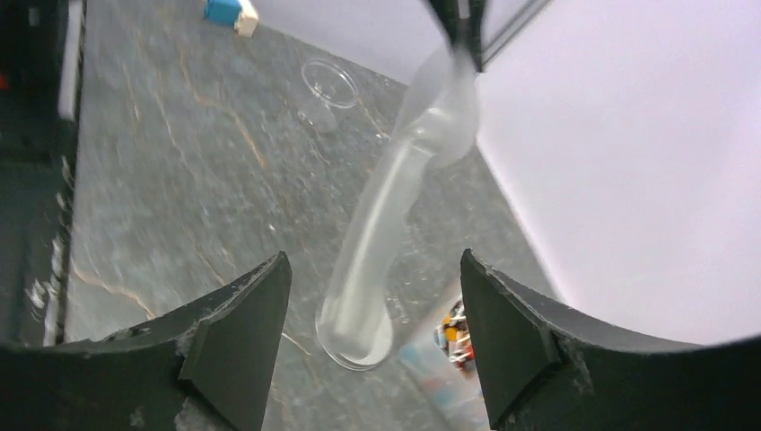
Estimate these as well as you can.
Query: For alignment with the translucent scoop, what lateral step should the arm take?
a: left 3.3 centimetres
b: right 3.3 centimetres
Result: b
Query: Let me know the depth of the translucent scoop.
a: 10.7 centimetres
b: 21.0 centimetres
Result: b
